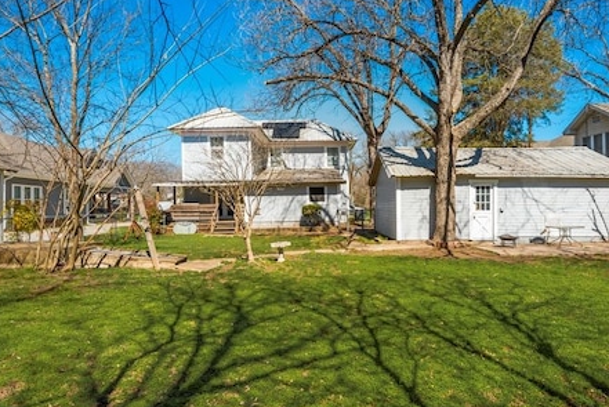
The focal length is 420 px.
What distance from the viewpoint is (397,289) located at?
7.63 meters

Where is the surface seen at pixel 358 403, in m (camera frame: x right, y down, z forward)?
(0.45, 1.68, 3.53)

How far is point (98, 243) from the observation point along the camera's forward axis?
1611 centimetres

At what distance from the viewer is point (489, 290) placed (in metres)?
7.57

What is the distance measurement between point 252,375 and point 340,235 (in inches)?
570

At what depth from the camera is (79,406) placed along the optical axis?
3.44 metres

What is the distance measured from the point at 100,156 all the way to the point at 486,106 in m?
10.6

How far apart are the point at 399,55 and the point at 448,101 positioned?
233 cm

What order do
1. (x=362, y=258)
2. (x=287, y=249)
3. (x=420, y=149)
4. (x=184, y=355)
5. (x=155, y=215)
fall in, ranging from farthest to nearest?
(x=155, y=215) > (x=420, y=149) > (x=287, y=249) > (x=362, y=258) > (x=184, y=355)

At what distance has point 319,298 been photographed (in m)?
6.99

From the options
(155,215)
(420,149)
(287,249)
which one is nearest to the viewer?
(287,249)

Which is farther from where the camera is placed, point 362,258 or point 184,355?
point 362,258

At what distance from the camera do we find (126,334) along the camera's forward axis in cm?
516

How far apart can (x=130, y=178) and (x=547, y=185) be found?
13628 millimetres

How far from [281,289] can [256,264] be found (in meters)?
2.73

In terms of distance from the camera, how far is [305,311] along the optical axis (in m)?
6.26

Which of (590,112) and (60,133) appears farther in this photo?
(590,112)

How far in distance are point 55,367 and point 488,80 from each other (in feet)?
80.6

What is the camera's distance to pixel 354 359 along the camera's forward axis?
445 cm

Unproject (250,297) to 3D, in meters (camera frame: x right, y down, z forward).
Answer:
(-0.90, 1.58, 7.07)

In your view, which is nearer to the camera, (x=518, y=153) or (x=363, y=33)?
(x=363, y=33)

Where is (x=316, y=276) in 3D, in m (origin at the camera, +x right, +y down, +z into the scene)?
(0.27, 1.55, 8.86)

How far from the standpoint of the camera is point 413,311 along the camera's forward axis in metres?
6.25
